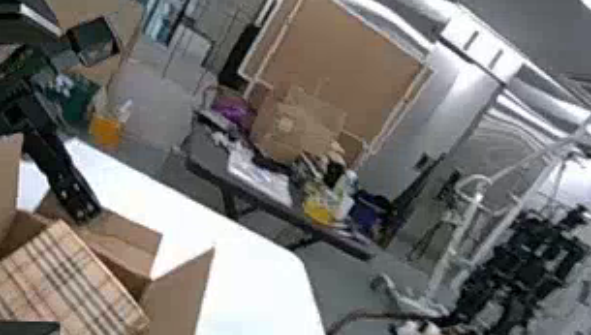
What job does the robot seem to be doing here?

Packing or unpacking a box

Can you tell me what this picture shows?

A tilted view of a workshop or lab, with a black robot arm over an open cardboard box on a white table, a cluttered dark table behind it, and more equipment on the right.

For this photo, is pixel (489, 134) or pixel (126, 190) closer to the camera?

pixel (126, 190)

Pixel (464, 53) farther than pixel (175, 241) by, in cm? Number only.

362

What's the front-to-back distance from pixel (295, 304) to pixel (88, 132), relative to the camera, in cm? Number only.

224

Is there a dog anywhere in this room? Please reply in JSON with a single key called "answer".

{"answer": "no"}

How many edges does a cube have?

Twelve edges

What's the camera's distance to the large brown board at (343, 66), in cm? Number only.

362

